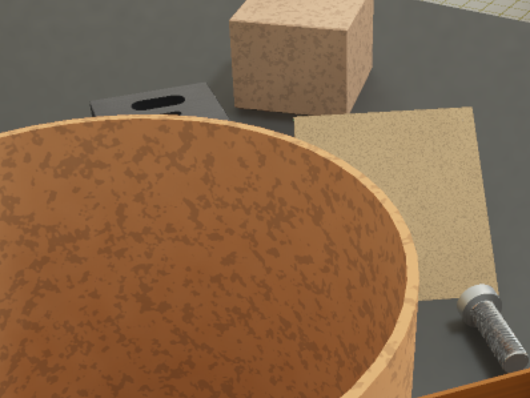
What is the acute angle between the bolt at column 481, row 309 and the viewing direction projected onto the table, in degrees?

10 deg.

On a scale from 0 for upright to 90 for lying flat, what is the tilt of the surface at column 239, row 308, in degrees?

1 deg.

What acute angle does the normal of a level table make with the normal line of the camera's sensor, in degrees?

58 deg.

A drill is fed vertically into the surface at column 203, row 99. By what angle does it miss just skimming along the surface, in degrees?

90 deg.

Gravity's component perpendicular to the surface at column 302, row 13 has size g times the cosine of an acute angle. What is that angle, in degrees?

0 deg.

